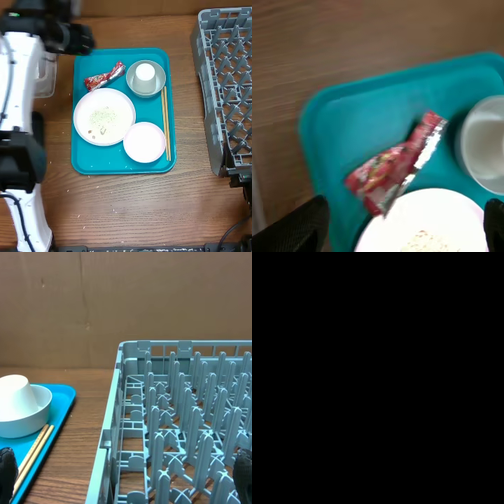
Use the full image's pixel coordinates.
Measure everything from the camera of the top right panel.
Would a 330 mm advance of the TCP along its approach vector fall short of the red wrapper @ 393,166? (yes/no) no
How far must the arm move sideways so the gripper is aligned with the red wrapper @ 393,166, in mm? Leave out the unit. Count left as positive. 18
